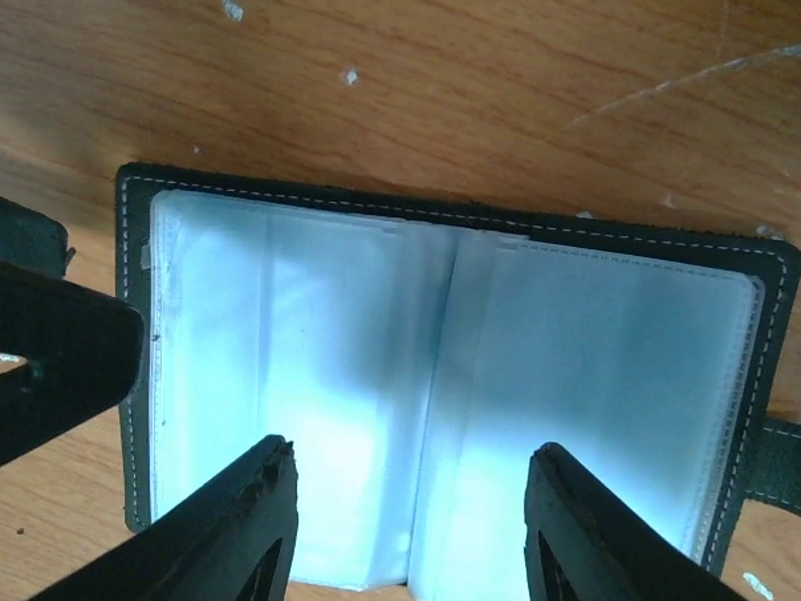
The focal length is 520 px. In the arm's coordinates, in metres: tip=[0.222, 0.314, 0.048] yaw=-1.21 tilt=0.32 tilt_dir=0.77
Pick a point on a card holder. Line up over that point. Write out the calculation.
Card holder: at (423, 340)
Spot straight below the gripper: (433, 400)
Offset right in the picture: about -0.002 m
Offset up in the picture: about 0.015 m
Picture right, in the arm's axes = (cos(yaw), sin(yaw)) = (cos(-1.21), sin(-1.21)) = (0.353, -0.936)
Picture up, in the arm's axes = (-sin(yaw), cos(yaw)) = (0.936, 0.353)
Move = offset right * picture right + offset up * picture up = -0.002 * (0.353, -0.936) + 0.015 * (0.936, 0.353) = (0.013, 0.007) m
Goal = tip + move = (0.222, 0.314) + (0.013, 0.007) = (0.235, 0.321) m
Length of the move = sqrt(0.013^2 + 0.007^2) = 0.015 m
Lined up before the move (within 0.02 m)? 0.015 < 0.02, so yes
